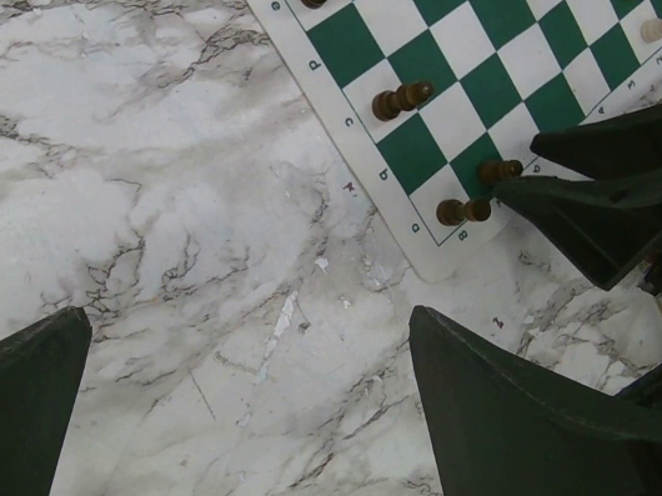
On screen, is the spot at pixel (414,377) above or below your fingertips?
below
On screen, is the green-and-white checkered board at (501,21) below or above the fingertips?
above
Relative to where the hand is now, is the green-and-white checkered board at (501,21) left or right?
right
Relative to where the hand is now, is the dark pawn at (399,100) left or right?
right
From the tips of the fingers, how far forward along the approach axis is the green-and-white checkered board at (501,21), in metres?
0.254 m
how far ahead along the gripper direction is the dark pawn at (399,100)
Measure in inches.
6.7 in
